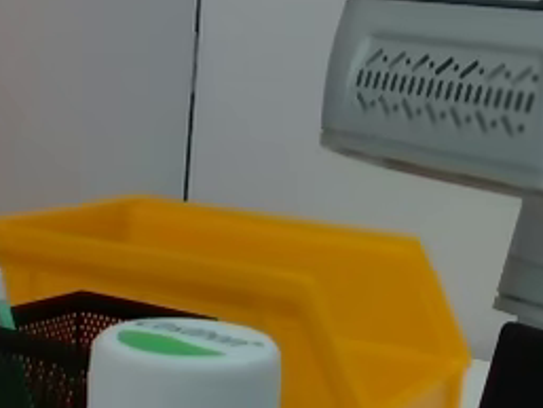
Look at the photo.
Operator: Pixel [279, 146] nearer to the lens than pixel [328, 294]? (yes/no)
Robot: No
Operator: Pixel [364, 326] is how far from the camera? (in millimetres) No need to be exact. Leave out the unit.
Robot: 681
Operator: Can you tell how far pixel [506, 242] is from the camera? (in millimetres) No need to be exact. Leave out the unit.
Robot: 913
